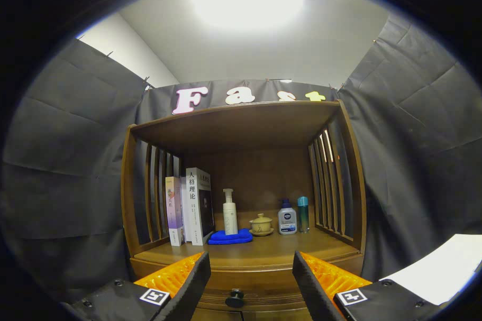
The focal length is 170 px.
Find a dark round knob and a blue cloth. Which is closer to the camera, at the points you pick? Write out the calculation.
Dark round knob: pixel (234, 301), depth: about 26.6 cm
Blue cloth: pixel (220, 238), depth: about 49.9 cm
Depths: 26.6 < 49.9
Closer to the camera: dark round knob
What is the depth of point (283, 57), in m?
2.14
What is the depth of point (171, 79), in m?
2.47
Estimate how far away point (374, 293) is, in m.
0.06
